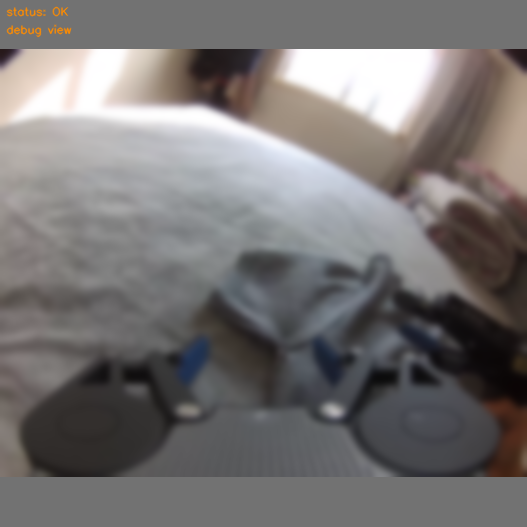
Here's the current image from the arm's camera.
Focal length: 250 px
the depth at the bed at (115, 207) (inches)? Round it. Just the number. 9
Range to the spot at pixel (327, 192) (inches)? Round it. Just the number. 23
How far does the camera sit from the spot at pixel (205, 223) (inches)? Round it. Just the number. 10
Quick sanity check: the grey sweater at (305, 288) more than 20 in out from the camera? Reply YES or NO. NO
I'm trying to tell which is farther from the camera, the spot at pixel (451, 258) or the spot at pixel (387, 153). spot at pixel (387, 153)
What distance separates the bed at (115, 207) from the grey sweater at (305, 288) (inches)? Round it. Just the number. 8
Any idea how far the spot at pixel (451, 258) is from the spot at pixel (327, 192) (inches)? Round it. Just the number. 25
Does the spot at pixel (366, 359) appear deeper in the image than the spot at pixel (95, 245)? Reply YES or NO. NO
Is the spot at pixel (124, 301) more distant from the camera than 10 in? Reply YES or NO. NO
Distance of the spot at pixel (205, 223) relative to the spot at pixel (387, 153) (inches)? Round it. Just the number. 90
